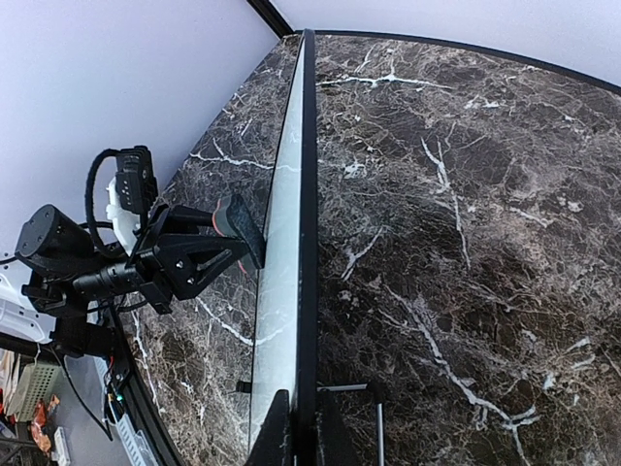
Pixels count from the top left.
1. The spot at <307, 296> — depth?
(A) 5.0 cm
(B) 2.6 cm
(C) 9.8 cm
(C)
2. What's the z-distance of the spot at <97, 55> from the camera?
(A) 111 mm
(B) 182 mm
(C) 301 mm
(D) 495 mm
(D)
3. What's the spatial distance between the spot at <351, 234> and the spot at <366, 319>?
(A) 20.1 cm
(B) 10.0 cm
(B)
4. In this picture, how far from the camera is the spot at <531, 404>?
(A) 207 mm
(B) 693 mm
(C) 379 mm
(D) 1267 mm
(A)
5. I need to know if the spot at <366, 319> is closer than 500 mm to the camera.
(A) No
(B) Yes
(B)
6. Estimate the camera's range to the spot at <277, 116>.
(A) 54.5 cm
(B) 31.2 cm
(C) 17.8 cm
(A)
